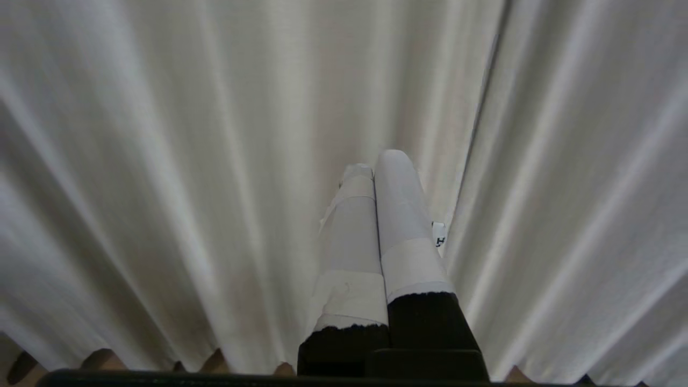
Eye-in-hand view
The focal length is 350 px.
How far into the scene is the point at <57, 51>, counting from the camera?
Depth: 479mm.

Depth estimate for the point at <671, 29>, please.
It's 437mm away.

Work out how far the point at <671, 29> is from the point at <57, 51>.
approx 815mm

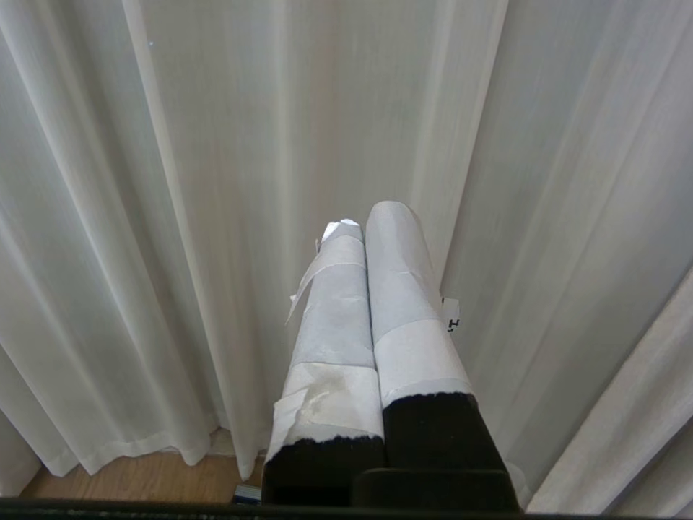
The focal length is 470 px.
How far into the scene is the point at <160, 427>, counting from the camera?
Depth: 1070mm.

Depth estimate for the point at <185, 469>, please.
It's 1160mm away.

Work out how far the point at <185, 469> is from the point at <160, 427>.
approx 168mm

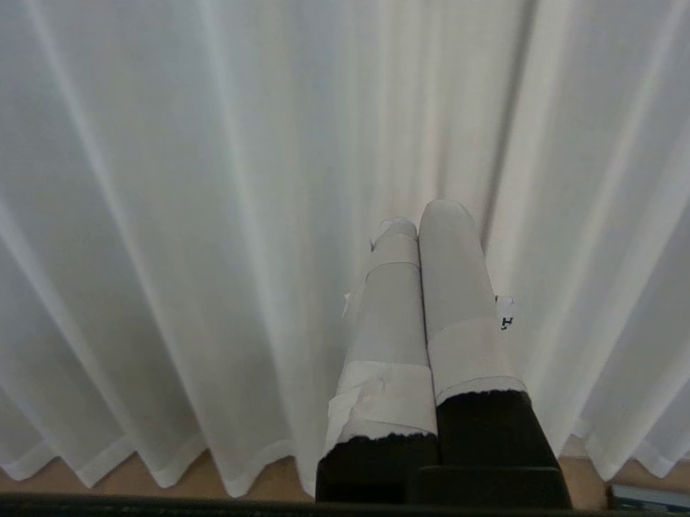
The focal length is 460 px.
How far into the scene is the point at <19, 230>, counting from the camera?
Depth: 716mm.

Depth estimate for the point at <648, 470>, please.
It's 1113mm away.

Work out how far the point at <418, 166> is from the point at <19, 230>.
approx 591mm

